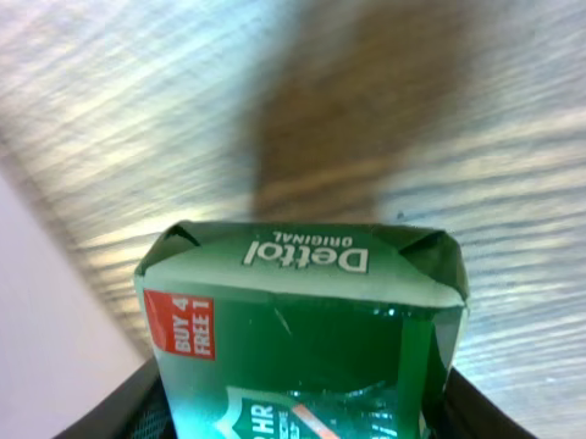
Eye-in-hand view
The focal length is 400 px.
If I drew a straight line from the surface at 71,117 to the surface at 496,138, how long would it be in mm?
130 millimeters

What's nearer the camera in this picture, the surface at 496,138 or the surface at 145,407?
the surface at 145,407

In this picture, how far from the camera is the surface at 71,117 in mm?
127 millimeters

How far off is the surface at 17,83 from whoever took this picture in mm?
123 millimeters

